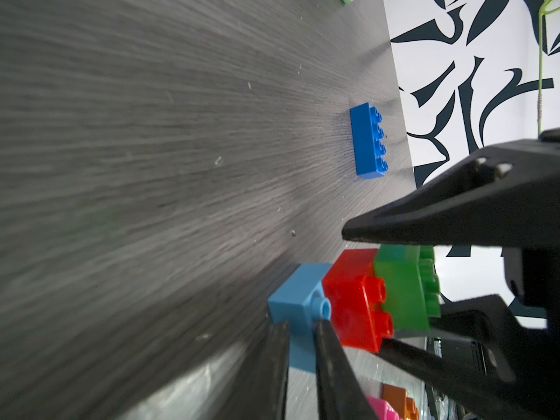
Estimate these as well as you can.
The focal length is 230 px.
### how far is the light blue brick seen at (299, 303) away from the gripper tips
approx. 0.7 in

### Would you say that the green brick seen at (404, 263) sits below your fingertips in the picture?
no

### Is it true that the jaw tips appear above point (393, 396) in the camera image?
yes

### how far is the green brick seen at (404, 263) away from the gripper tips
approx. 2.0 in

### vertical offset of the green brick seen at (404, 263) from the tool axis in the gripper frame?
1.0 in up

